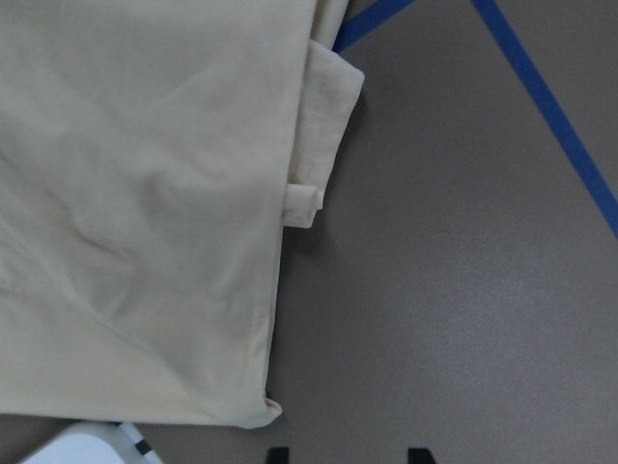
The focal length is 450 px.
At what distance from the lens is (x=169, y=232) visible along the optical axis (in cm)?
21.2

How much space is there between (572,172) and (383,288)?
0.114 meters

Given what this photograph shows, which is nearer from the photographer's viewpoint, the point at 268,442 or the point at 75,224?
the point at 75,224

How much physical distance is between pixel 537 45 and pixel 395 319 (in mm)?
157

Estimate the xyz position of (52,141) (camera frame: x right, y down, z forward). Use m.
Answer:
(-0.120, -0.041, 0.208)

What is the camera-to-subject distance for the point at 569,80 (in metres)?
0.226

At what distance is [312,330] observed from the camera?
0.234m

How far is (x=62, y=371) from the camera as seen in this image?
228 mm

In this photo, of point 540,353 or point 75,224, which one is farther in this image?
point 540,353

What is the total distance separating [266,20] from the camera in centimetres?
20.9

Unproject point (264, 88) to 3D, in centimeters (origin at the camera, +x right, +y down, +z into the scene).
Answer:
(-2.2, -6.7, 21.1)

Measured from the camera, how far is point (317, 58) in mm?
209

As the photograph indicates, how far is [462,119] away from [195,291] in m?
0.160

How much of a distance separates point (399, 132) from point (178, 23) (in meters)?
0.118

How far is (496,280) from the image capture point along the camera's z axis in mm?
234

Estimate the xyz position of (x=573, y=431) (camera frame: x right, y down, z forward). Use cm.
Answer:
(14.2, 10.9, 24.1)

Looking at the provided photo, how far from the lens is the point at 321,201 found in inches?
8.49

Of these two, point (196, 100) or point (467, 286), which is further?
point (467, 286)

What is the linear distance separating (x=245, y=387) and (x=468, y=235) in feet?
0.449

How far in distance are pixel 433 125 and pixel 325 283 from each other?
0.098 meters

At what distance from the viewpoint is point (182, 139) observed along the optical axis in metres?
0.210
